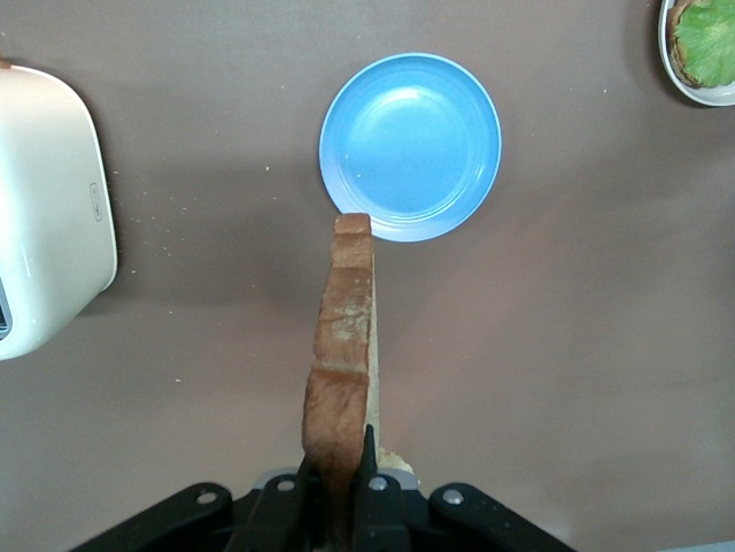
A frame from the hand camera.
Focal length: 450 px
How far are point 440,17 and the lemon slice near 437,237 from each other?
not visible
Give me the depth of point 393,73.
45.0 cm
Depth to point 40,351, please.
53.6 cm
